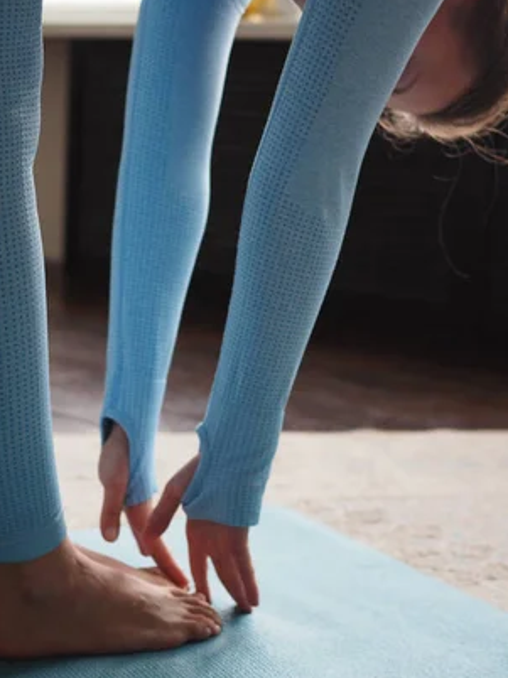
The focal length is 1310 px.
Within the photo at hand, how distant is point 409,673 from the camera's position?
3.82 ft

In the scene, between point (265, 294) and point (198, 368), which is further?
point (198, 368)

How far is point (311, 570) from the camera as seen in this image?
1.44 m

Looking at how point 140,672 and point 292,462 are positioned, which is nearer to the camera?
point 140,672

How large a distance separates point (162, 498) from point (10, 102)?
0.40 m

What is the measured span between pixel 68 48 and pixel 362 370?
6.22 feet

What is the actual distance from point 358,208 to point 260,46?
0.51 meters

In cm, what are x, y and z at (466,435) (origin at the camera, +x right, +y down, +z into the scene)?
(35, 16, 220)

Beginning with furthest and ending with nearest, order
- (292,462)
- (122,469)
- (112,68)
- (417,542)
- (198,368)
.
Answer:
1. (112,68)
2. (198,368)
3. (292,462)
4. (417,542)
5. (122,469)

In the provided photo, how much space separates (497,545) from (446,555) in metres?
0.08

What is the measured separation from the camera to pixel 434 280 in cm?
314

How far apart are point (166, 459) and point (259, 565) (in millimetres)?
531

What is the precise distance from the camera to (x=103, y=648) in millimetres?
1132

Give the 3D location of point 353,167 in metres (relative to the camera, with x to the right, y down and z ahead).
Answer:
(0.08, -0.14, 1.10)

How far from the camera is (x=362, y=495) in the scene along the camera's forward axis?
1.79 m

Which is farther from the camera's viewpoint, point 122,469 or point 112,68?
point 112,68

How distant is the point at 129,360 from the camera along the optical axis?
4.29ft

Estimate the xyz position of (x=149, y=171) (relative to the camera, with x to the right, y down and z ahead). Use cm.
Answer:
(-10, -17, 131)

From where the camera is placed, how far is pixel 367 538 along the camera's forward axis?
1608mm

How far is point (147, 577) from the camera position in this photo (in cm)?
127

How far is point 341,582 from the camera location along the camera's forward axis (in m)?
1.40

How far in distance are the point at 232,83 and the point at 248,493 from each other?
2.46m

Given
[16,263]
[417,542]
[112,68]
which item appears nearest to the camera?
[16,263]
